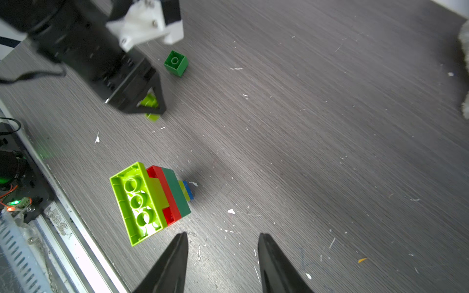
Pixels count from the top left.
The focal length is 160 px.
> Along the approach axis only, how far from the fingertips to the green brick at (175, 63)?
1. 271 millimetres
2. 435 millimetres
1.
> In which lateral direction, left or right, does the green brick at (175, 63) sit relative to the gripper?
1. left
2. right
1.
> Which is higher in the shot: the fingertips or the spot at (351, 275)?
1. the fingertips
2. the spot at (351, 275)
1.
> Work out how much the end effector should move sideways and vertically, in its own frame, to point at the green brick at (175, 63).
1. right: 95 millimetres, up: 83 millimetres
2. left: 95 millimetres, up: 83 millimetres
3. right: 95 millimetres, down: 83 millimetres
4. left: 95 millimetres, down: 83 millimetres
2.
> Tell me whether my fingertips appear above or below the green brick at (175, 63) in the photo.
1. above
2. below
2.
